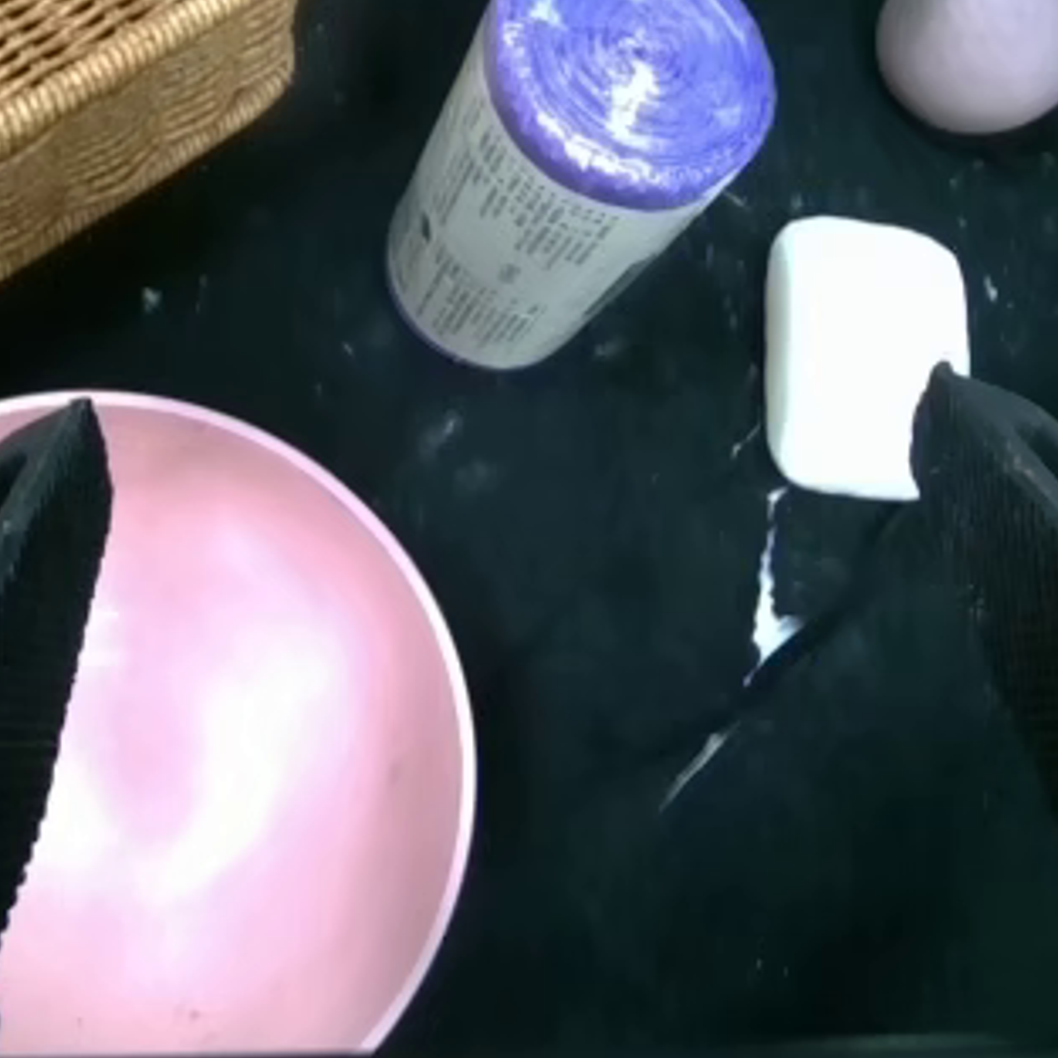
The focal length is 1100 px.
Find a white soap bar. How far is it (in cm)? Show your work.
Position in the image: (867, 299)
Opposite edges: (862, 494), (871, 224)
Apparent size = √((871 - 862)² + (494 - 224)²) = 270 px
Actual size ≈ 8.6 cm
Distance from the camera = focal length · actual size / apparent size = 1100 · 8.6 / 270 = 35.0 cm
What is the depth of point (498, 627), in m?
0.303
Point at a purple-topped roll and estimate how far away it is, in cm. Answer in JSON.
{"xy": [603, 123], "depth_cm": 21.7}
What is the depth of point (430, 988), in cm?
27.5
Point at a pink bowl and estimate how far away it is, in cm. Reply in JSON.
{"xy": [245, 873], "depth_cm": 26.7}
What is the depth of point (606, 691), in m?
0.305
